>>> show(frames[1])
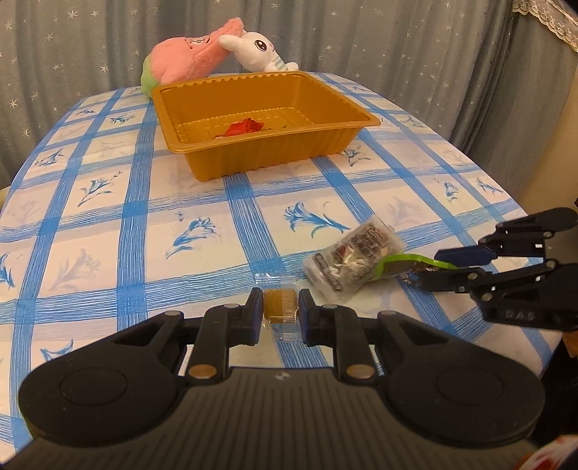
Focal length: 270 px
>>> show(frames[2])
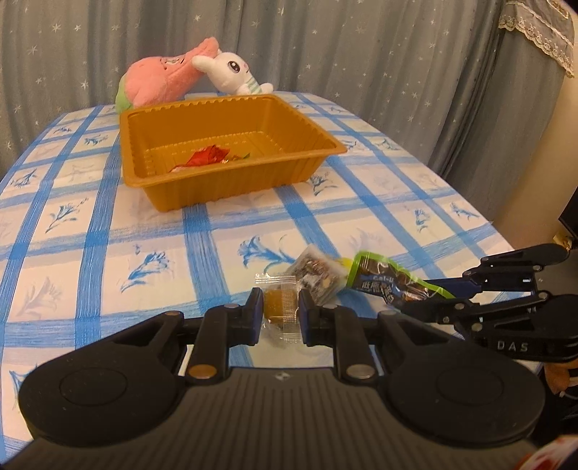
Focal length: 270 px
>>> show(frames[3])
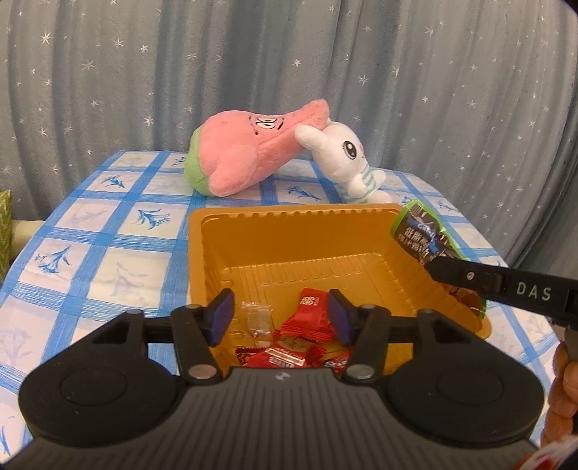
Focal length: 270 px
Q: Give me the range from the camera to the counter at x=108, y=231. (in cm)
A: 31.7
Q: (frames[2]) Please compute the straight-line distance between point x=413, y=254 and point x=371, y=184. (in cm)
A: 14.8
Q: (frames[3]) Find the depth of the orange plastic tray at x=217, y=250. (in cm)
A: 28.4
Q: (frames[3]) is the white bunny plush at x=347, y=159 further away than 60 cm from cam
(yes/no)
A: no
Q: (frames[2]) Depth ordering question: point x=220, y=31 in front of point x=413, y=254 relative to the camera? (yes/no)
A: no
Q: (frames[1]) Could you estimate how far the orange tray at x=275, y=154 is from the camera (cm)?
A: 30.9
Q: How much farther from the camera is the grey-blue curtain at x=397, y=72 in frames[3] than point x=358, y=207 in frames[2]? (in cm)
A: 14.8
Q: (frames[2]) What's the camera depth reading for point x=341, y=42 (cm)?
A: 74.3
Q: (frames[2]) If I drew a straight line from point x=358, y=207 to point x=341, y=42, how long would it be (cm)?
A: 72.9
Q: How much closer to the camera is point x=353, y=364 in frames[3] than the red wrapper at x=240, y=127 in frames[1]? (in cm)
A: 27.7
